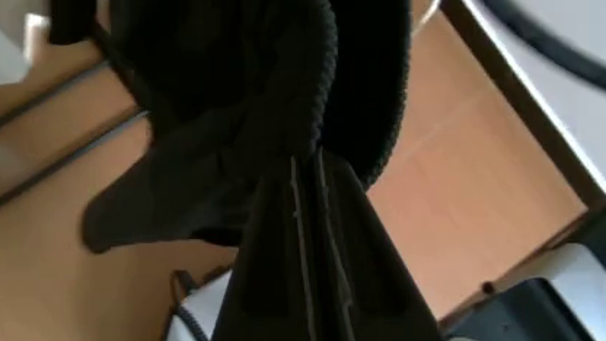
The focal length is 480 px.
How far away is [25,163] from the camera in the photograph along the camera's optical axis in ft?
3.545

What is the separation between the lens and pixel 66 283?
1.065 meters

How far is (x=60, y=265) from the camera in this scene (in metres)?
1.068

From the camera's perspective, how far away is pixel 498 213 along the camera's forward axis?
1.460m

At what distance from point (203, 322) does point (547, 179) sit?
119.2 cm

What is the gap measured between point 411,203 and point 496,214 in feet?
0.927

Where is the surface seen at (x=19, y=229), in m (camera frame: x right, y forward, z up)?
(-0.658, 1.057, -0.136)

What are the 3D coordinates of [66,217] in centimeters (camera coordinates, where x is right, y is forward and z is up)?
(-56.2, 109.4, -11.2)

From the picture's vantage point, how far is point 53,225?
1.081 metres

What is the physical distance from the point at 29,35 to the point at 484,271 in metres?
1.387

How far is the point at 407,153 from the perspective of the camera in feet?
4.631

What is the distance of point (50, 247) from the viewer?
107.0 centimetres

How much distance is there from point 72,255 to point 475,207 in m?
1.122

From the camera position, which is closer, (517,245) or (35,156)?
(35,156)

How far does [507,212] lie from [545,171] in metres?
0.206

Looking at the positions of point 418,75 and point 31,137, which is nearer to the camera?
point 31,137

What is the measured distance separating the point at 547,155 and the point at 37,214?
1492mm

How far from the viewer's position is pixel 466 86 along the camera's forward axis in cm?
153.2

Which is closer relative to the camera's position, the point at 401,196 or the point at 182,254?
the point at 182,254

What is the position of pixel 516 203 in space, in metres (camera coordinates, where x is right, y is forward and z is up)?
(0.655, 1.487, -0.101)

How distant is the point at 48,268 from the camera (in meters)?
1.060
